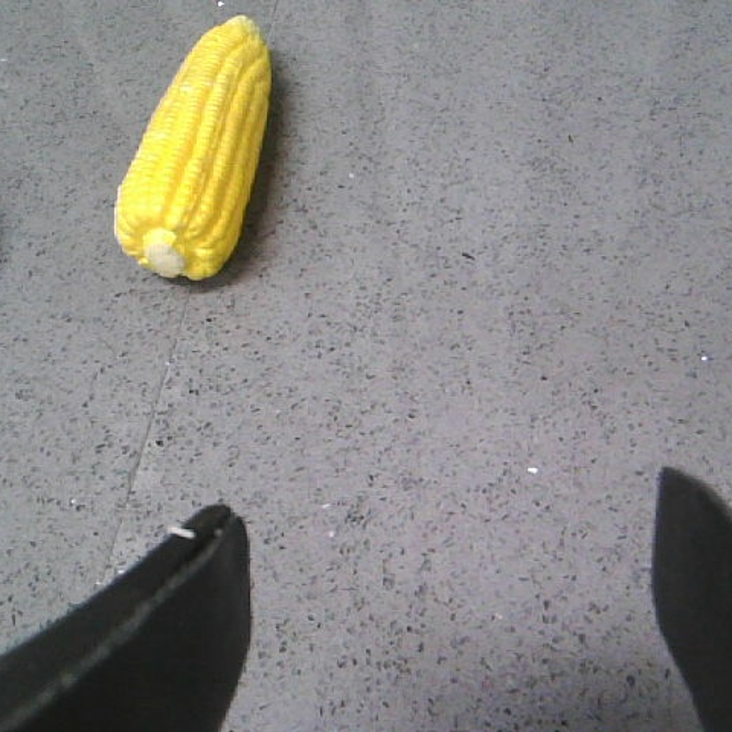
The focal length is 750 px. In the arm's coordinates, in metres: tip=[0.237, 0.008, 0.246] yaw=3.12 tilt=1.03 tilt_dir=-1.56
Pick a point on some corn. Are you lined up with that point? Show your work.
Corn: at (182, 197)
Where the gripper would land if lowered vertically: below the image
Gap right in the image ≈ -0.114 m
Gap up in the image ≈ 0.192 m
Image right, in the arm's axes = (cos(yaw), sin(yaw)) = (cos(3.12), sin(3.12)) = (-1.000, 0.022)
Image up, in the arm's axes = (-sin(yaw), cos(yaw)) = (-0.022, -1.000)
Move = gap right · image right + gap up · image up = -0.114 · (-1.000, 0.022) + 0.192 · (-0.022, -1.000) = (0.110, -0.195) m
New position = tip + move = (0.237, 0.008) + (0.110, -0.195) = (0.347, -0.187) m
Length of the move = √(0.110² + (-0.195)²) = 0.224 m
Lined up (within 0.02 m)? 0.224 ≥ 0.02, so no
